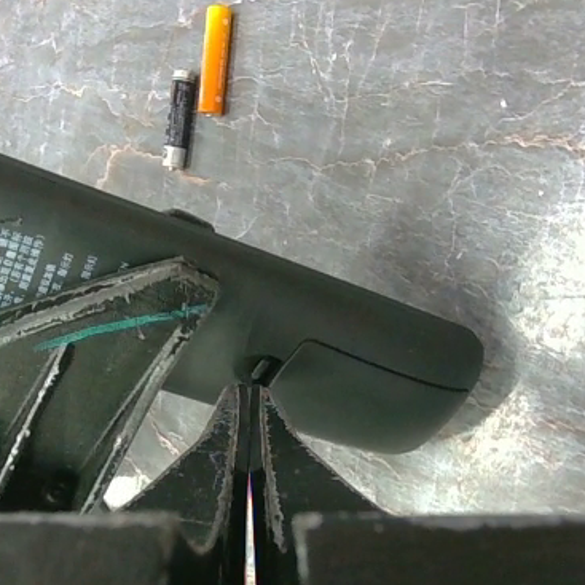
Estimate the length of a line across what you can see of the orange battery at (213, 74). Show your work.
Physical size ≈ 4.4 cm
Edge pixels: (210, 114), (220, 5)
Size in pixels = √((220 − 210)² + (114 − 5)²) = 109 px
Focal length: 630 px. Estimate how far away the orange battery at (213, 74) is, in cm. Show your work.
Depth = focal length × physical size / size in pixels = 630 × 4.4 / 109 = 25.4 cm
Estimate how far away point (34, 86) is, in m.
0.39
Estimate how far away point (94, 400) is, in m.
0.15
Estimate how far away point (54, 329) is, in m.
0.14
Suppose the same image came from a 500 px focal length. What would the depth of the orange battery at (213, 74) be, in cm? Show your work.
Depth = focal length × physical size / size in pixels = 500 × 4.4 / 109 = 20.2 cm
